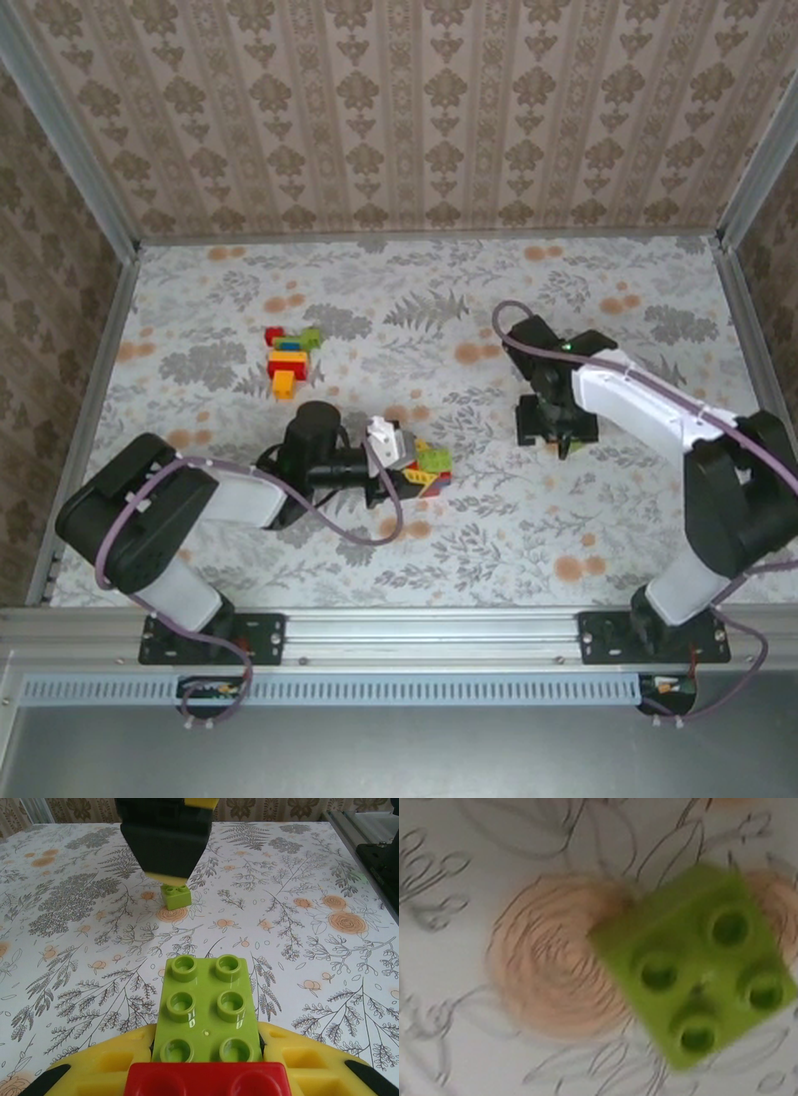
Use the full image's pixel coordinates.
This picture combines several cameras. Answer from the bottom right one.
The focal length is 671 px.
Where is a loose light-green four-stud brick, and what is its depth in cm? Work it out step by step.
Location: (697, 963)
Edges: (654, 891), (744, 1034)
Span in pixels = √((744 − 654)² + (1034 − 891)²) = 169 px
Physical span ≈ 3.6 cm
Depth = focal length × physical span / span in pixels = 671 × 3.6 / 169 = 14.3 cm
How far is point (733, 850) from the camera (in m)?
0.15
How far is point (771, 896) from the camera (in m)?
0.15
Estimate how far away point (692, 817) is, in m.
0.14
